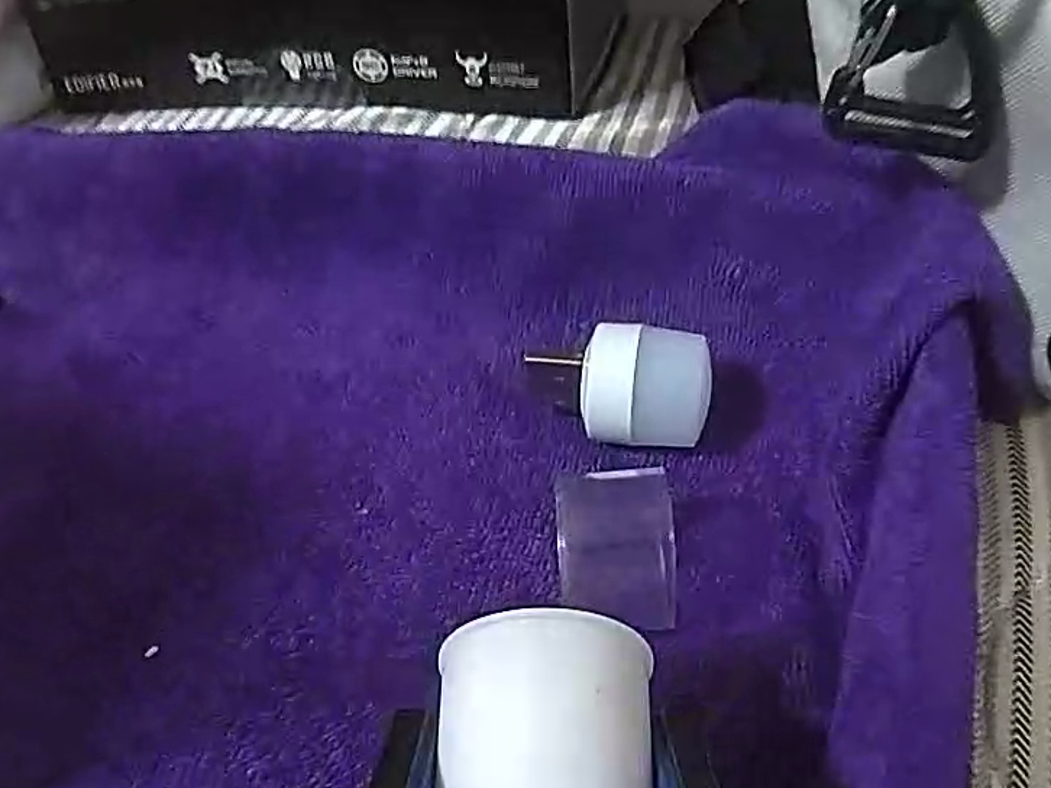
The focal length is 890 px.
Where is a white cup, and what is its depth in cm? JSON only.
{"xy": [545, 711], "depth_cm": 10.4}
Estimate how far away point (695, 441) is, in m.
0.165
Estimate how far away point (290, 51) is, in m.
0.255
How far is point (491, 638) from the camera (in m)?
0.111
